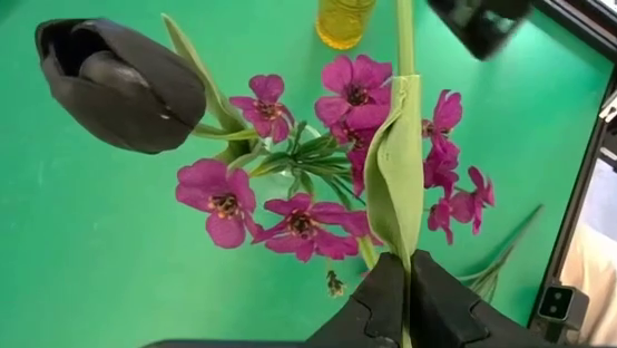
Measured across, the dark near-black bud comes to 30 mm.
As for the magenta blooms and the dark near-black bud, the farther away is the magenta blooms.
